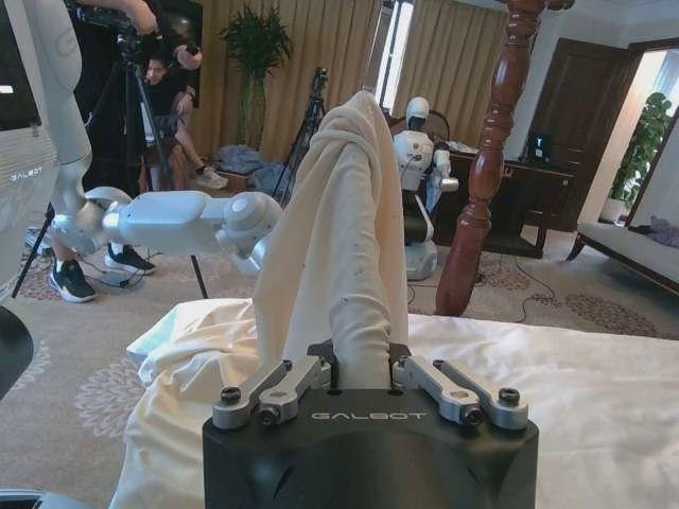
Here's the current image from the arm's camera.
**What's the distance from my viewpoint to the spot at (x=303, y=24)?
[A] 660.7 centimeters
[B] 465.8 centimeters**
B

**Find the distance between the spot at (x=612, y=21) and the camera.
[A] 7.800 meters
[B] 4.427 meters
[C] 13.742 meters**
B

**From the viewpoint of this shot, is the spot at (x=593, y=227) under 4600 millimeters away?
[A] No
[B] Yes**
B

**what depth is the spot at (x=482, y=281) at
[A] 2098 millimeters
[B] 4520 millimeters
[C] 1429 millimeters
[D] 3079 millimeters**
D

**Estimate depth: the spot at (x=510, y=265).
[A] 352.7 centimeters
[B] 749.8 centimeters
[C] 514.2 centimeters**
A

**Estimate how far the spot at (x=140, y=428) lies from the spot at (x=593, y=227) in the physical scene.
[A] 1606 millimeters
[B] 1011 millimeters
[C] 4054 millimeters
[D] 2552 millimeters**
C

